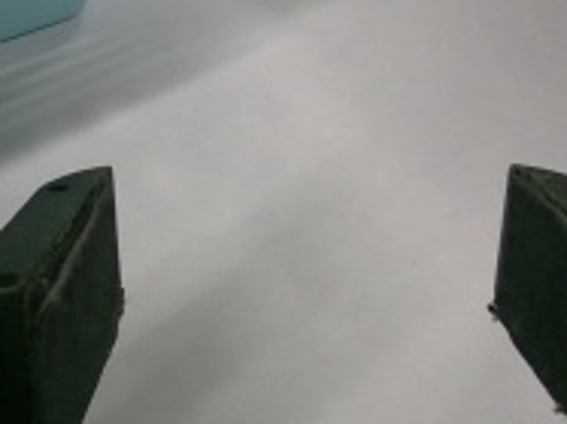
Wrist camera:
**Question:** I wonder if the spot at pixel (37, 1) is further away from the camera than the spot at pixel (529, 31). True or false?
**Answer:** False.

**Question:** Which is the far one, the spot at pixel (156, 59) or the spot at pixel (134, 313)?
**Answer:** spot at pixel (156, 59)

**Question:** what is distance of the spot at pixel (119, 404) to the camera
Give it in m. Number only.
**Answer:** 0.131

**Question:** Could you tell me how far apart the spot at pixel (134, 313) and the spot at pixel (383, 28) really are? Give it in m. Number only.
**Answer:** 0.120

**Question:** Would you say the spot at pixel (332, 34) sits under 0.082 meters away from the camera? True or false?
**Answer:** False.

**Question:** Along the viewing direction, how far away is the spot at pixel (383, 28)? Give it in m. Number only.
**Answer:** 0.204

